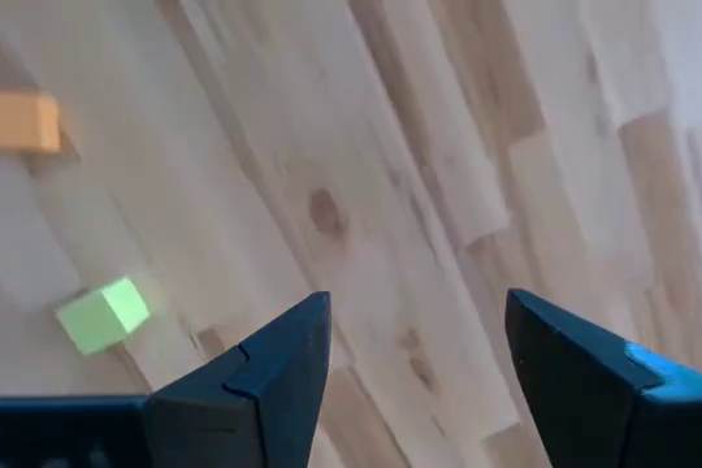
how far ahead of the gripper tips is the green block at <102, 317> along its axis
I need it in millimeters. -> 112 millimeters
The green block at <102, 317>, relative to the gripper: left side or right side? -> left
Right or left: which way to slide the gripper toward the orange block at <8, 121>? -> left
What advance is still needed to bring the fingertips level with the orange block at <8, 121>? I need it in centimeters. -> 14.0 centimeters
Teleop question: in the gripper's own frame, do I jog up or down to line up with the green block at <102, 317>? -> down
